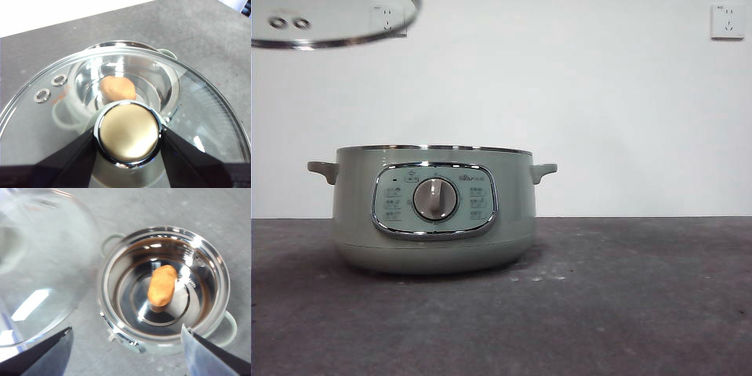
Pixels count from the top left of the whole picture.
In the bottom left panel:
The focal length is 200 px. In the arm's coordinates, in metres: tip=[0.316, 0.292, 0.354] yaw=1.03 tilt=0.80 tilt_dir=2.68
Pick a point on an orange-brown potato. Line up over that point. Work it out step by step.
Orange-brown potato: pixel (162, 285)
Going straight down, the gripper lands at: (142, 366)
Offset right in the picture ≈ 0.045 m
Offset up in the picture ≈ 0.141 m
Picture right, in the arm's axes = (cos(yaw), sin(yaw)) = (cos(1.03), sin(1.03)) = (0.515, 0.857)
Picture up, in the arm's axes = (-sin(yaw), cos(yaw)) = (-0.857, 0.515)
Move = offset right × picture right + offset up × picture up = 0.045 × (0.515, 0.857) + 0.141 × (-0.857, 0.515) = (-0.098, 0.111) m
Goal = tip + move = (0.316, 0.292) + (-0.098, 0.111) = (0.218, 0.403) m
Distance to move = √((-0.098)² + 0.111²) = 0.148 m
Lined up already (within 0.02 m)? 0.148 ≥ 0.02, so no
